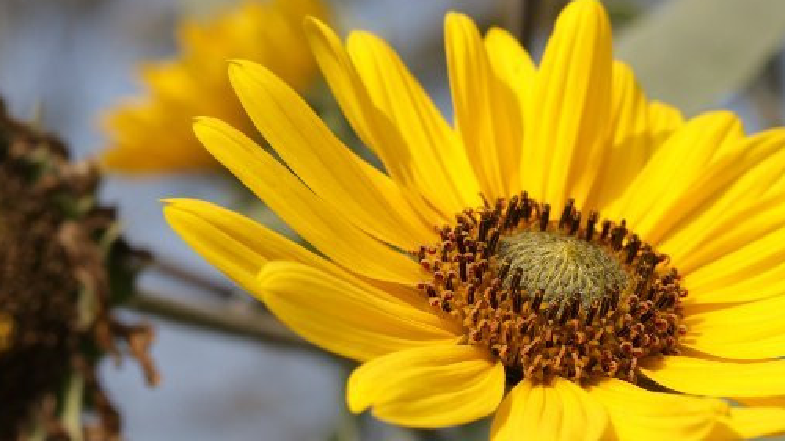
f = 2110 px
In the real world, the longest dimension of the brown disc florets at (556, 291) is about 27 millimeters.
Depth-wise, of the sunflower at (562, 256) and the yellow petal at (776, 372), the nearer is the yellow petal.
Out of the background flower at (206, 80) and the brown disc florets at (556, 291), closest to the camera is the brown disc florets.
